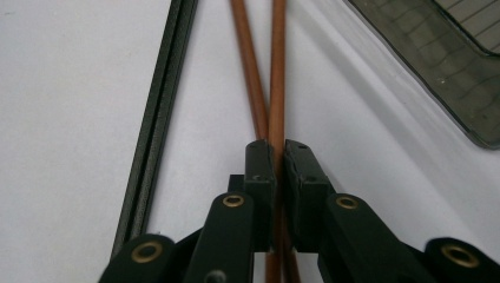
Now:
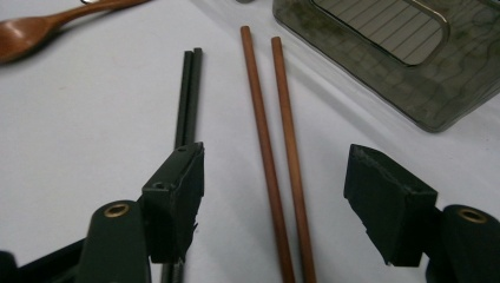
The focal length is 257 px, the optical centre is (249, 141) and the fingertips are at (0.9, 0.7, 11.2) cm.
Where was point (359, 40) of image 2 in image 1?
[419, 1]
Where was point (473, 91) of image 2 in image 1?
out of view
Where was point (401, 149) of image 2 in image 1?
[438, 163]
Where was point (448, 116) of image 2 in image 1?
out of view
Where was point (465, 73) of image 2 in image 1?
out of view
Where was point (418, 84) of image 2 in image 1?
[485, 78]
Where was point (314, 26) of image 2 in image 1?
out of view
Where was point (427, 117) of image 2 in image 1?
[484, 127]
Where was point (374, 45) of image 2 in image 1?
[440, 13]
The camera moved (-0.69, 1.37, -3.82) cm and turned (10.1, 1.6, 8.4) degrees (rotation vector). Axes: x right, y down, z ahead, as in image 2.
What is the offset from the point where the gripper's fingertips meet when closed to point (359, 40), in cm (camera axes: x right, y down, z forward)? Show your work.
Same point in image 1: (419, 1)
Lens distortion: small
With the camera's turn undone = (419, 1) rotated by (-10.1, -1.6, -8.4) degrees = (379, 37)
Shift in x = 379 - 359 = 20 px
Pixels from centre = 379 - 249 = 130 px
Depth = (focal length * move right - pixels from centre * move ahead) / shift = (257 * (-0.69) - 130 * (-3.82)) / 20 = (-177.33 - (-496.6)) / 20 = 319.27 / 20 = 16.0 cm
Right of the camera = (x - centre x) * depth / focal length = (359 - 249) * 16.0 / 257 = 6.8 cm
Down from the camera = (y - centre y) * depth / focal length = (40 - 141) * 16.0 / 257 = -6.3 cm
Offset = (right, down, depth) - fingertips = (6.8, -6.3, 16.0) - (0.9, 0.7, 11.2) = (5.9, -7.0, 4.8) cm
Would the fingertips close on that exact spot? no
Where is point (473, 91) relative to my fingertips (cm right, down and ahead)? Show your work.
Same point in image 1: out of view, so can't triangulate
Depth by eye ~ 12.6 cm
Right of the camera = (x - centre x) * depth / focal length = (473 - 249) * 12.6 / 257 = 11.0 cm
Down from the camera = (y - centre y) * depth / focal length = (91 - 141) * 12.6 / 257 = -2.5 cm
Offset = (right, down, depth) - fingertips = (11.0, -2.5, 12.6) - (0.9, 0.7, 11.2) = (10.1, -3.2, 1.4) cm
Would the fingertips close on that exact spot? no
